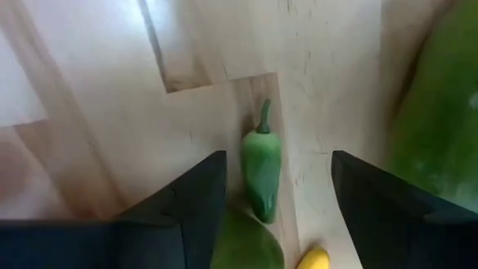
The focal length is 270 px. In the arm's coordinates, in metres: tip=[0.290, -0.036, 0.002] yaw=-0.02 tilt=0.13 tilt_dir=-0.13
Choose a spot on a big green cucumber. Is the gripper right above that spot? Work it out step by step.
Big green cucumber: at (466, 97)
Going straight down, the gripper lands at: (283, 160)
Offset right in the image ≈ 0.059 m
Offset up in the image ≈ 0.031 m
Image right, in the arm's axes = (cos(yaw), sin(yaw)) = (cos(-0.02), sin(-0.02)) = (1.000, -0.020)
Image up, in the arm's axes = (-sin(yaw), cos(yaw)) = (0.020, 1.000)
Move = offset right × image right + offset up × image up = 0.059 × (1.000, -0.020) + 0.031 × (0.020, 1.000) = (0.060, 0.030) m
Target = tip + move = (0.290, -0.036) + (0.060, 0.030) = (0.350, -0.006) m
Distance to move = √(0.060² + 0.030²) = 0.067 m
Lined up (within 0.02 m)? 0.067 ≥ 0.02, so no
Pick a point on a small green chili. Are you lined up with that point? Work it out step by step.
Small green chili: at (262, 166)
Going straight down, the gripper lands at: (283, 160)
Offset right in the image ≈ -0.009 m
Offset up in the image ≈ 0.000 m
Image right, in the arm's axes = (cos(yaw), sin(yaw)) = (cos(-0.02), sin(-0.02)) = (1.000, -0.020)
Image up, in the arm's axes = (-sin(yaw), cos(yaw)) = (0.020, 1.000)
Move = offset right × image right + offset up × image up = -0.009 × (1.000, -0.020) + 0.000 × (0.020, 1.000) = (-0.009, 0.000) m
Target = tip + move = (0.290, -0.036) + (-0.009, 0.000) = (0.281, -0.036) m
Distance to move = √((-0.009)² + 0.000²) = 0.009 m
Lined up (within 0.02 m)? 0.009 < 0.02, so yes
